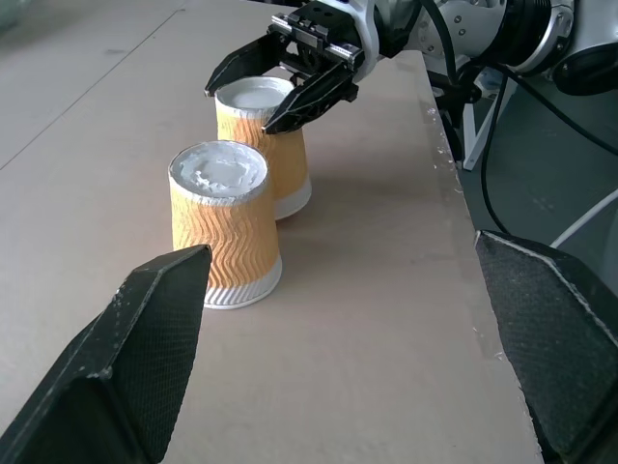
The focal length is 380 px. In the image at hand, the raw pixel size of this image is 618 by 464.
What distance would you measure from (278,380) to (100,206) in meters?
0.191

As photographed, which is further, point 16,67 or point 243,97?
point 16,67

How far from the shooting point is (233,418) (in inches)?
7.63

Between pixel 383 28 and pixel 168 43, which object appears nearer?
pixel 383 28

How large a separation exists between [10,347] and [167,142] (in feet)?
0.691

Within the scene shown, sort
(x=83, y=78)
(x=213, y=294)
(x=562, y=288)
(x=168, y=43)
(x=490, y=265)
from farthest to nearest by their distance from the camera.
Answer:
(x=168, y=43)
(x=83, y=78)
(x=213, y=294)
(x=490, y=265)
(x=562, y=288)

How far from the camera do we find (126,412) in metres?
0.061

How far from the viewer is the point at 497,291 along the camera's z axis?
91 mm

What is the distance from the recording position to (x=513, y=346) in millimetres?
84

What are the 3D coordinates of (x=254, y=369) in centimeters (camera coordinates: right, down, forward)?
(-3.1, 7.7, 21.3)

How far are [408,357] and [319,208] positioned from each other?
13.5 cm

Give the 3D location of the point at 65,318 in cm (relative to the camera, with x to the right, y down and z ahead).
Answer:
(-14.4, 5.1, 22.3)

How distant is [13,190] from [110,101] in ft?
0.496

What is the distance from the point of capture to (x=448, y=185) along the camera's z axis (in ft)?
1.131

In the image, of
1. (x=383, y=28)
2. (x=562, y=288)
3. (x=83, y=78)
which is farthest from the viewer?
(x=83, y=78)

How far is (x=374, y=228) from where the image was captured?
0.298 m

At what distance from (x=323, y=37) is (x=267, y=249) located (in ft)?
0.476

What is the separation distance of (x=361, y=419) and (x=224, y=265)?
0.112 m

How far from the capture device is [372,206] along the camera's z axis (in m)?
0.316

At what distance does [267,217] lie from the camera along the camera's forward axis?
22.1 centimetres

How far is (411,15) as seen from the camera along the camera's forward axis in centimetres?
28.0

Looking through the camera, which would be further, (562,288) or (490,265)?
(490,265)

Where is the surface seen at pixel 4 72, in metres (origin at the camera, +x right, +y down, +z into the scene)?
(-0.337, -0.178, 0.416)
